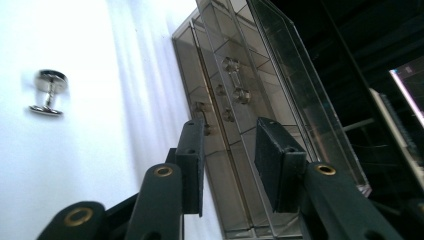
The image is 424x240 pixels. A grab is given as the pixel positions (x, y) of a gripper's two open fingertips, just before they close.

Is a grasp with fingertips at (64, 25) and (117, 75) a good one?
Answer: No

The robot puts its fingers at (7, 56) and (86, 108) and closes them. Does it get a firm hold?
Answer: Yes

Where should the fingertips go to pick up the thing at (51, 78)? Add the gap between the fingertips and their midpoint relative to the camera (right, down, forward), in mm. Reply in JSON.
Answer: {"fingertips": [[50, 103], [54, 66]], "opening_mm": 30, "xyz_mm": [-110, -24, 150]}

